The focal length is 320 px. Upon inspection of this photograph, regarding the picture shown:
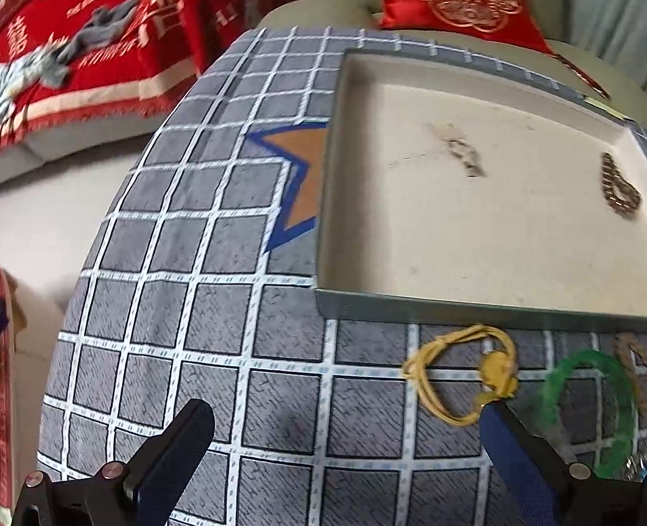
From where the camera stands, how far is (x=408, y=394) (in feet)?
0.441

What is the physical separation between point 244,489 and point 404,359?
3.87 inches

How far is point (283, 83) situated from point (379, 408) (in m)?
0.266

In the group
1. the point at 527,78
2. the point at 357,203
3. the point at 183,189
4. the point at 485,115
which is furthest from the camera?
the point at 527,78

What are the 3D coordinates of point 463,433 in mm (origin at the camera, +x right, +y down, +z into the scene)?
(64, 77, 123)

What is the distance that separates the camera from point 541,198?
179mm

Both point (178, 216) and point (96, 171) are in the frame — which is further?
point (96, 171)

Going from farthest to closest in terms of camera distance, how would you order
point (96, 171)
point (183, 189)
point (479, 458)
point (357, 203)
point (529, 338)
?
1. point (96, 171)
2. point (183, 189)
3. point (357, 203)
4. point (529, 338)
5. point (479, 458)

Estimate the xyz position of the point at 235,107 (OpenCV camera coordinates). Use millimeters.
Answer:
(-74, -132, 242)

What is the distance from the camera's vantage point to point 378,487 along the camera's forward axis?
11.5 centimetres

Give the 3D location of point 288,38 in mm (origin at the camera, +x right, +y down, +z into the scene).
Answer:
(-44, -260, 305)

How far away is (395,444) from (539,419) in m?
0.078

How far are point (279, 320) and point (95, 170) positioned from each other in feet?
4.253

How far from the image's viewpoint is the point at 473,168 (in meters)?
0.190

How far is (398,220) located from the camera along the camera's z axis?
0.173 meters

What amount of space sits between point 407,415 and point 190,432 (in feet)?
0.308

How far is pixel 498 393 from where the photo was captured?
0.415 feet

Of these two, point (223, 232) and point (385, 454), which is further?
point (223, 232)

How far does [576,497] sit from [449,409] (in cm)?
8.8

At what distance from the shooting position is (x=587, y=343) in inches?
5.38

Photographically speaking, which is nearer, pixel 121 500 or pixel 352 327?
pixel 121 500

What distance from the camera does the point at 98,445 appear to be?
12.7cm

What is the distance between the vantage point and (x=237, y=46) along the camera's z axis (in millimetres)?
301
